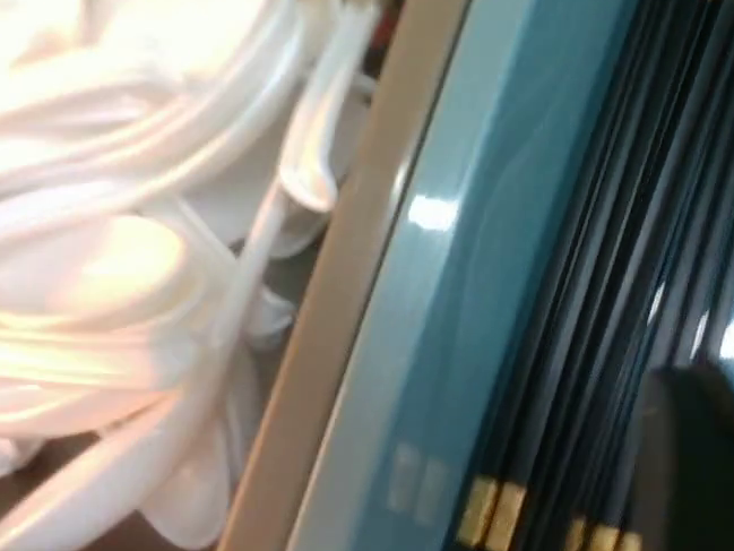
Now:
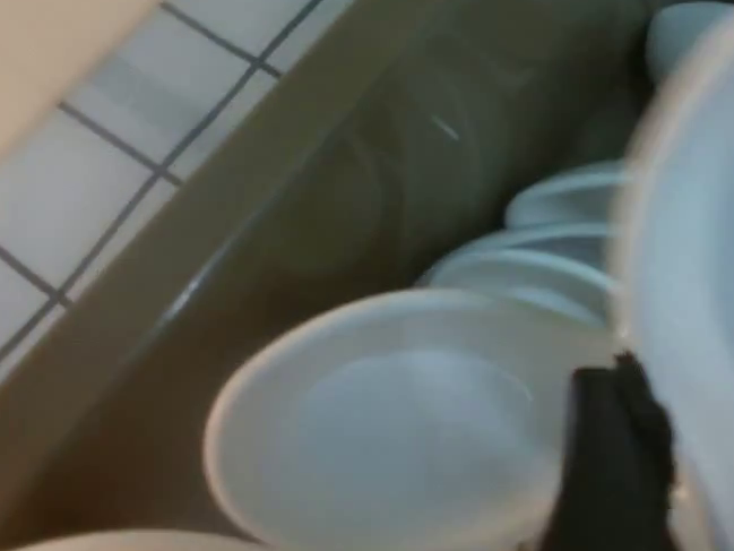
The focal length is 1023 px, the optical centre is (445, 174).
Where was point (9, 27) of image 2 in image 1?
out of view
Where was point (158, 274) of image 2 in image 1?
out of view
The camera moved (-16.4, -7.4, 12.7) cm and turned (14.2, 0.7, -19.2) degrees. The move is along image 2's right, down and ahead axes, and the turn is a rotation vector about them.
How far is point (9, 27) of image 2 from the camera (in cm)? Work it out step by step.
In image 1: out of view, so can't triangulate
Depth: about 23.8 cm
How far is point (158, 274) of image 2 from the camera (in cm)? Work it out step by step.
In image 1: out of view, so can't triangulate
Depth: about 15.6 cm
